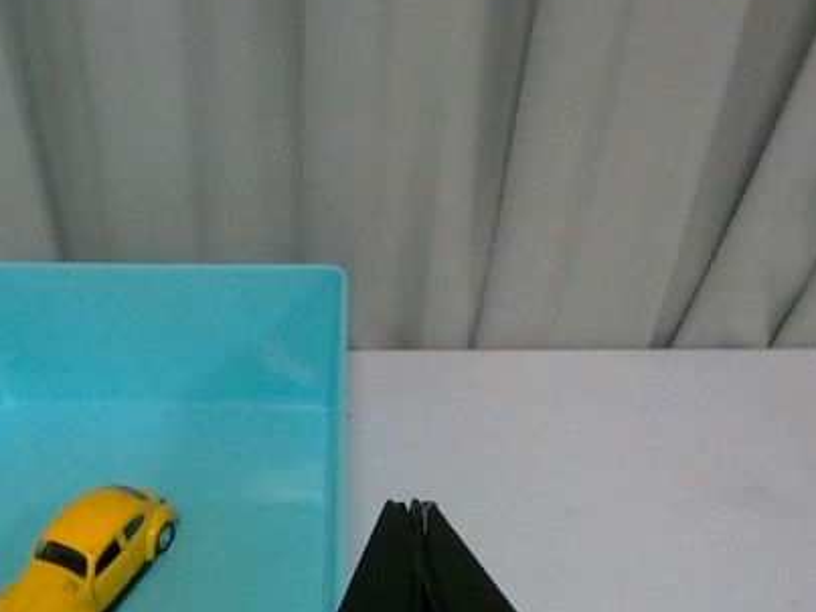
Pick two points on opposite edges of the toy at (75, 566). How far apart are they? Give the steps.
Real size ≈ 4.6 cm
Endpoints: (40, 538), (116, 599)
Apparent size = √((116 − 40)² + (599 − 538)²) = 97 px
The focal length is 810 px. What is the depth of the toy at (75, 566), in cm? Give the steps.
Depth = focal length × real size / apparent size = 810 × 4.6 / 97 = 38.4 cm
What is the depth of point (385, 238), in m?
0.54
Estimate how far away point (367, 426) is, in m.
0.53
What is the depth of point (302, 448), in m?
0.50
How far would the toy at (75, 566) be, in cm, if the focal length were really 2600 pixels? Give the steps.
Depth = focal length × real size / apparent size = 2600 × 4.6 / 97 = 123.3 cm
